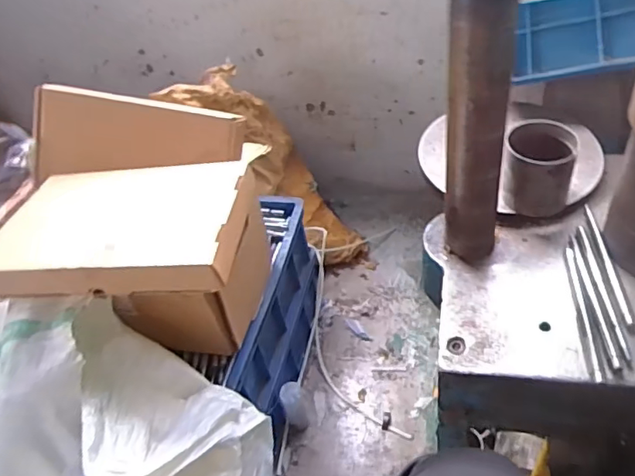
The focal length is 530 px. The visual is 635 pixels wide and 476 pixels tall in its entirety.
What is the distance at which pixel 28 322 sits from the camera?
2.254 ft

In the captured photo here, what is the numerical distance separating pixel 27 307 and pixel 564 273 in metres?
0.671

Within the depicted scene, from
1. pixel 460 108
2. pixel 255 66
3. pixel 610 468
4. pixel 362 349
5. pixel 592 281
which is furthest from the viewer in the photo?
pixel 255 66

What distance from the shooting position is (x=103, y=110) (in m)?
0.762

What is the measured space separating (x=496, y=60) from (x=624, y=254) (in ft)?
0.989

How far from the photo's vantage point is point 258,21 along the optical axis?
113.6cm

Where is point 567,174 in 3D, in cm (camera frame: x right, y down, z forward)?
(31.9, -8.1, 63.7)

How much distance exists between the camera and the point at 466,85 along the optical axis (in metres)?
0.496

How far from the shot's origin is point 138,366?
2.347 feet

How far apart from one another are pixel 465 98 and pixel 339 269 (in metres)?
0.778

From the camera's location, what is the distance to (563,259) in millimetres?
625

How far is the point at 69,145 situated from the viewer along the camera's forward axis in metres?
0.778

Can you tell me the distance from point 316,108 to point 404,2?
0.325 metres

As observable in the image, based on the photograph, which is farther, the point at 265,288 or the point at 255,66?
the point at 255,66

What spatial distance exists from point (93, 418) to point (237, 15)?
33.86 inches

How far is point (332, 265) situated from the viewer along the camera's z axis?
4.057 feet

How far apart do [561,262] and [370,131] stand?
73.5 centimetres

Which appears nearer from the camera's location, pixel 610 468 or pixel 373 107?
pixel 610 468

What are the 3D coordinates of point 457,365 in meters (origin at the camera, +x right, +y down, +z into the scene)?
(0.150, 0.134, 0.560)

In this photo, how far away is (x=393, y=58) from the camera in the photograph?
113.6cm

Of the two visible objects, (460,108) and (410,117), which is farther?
(410,117)

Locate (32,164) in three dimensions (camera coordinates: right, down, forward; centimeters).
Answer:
(-38.4, -10.6, 79.9)

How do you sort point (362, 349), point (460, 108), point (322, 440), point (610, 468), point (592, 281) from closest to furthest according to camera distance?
point (460, 108) < point (592, 281) < point (610, 468) < point (322, 440) < point (362, 349)
